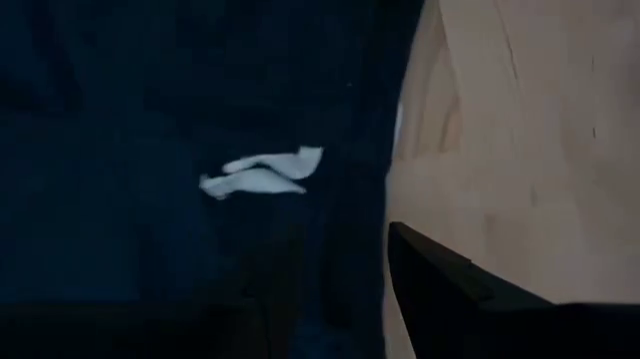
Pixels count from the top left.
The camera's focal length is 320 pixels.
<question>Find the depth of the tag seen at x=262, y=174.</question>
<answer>16.7 cm</answer>
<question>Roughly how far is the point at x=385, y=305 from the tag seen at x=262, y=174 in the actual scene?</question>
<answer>9.2 cm</answer>
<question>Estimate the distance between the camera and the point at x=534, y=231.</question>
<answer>16.3 cm</answer>
